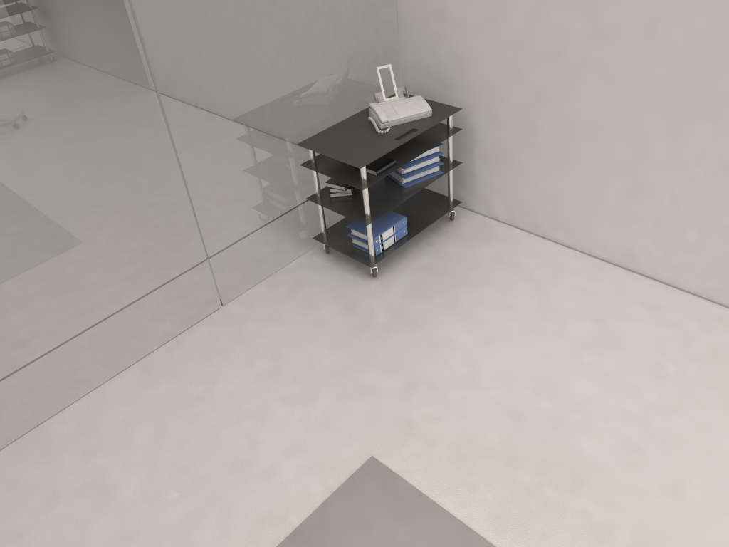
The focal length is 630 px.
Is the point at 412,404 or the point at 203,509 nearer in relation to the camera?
the point at 203,509

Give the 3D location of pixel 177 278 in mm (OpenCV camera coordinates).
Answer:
(-1119, 32, 3781)

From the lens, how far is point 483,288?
405 cm

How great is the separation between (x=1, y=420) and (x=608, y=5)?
385 cm

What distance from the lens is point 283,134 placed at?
3968 mm

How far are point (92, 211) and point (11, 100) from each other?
26.0 inches

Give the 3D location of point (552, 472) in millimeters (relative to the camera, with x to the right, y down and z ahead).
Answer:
(878, 928, 2944)

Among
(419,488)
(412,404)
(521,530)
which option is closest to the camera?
(521,530)

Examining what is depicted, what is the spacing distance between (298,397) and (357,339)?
531 mm

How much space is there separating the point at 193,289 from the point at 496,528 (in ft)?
7.33

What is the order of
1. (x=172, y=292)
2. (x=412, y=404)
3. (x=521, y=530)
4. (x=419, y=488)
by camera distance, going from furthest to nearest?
1. (x=172, y=292)
2. (x=412, y=404)
3. (x=419, y=488)
4. (x=521, y=530)

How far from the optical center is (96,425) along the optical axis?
3428 millimetres

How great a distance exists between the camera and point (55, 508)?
3038 mm

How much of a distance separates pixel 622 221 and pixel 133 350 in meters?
3.07

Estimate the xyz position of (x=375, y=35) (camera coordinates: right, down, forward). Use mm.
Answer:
(74, -1596, 4231)

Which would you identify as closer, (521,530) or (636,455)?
(521,530)

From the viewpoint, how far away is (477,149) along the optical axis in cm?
444

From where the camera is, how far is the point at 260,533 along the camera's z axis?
2.84 meters

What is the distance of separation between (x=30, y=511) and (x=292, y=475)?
50.0 inches

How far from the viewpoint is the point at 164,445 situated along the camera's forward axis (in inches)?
129

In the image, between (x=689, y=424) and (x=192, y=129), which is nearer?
(x=689, y=424)

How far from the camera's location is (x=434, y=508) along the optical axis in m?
2.85

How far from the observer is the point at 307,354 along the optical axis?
3715mm
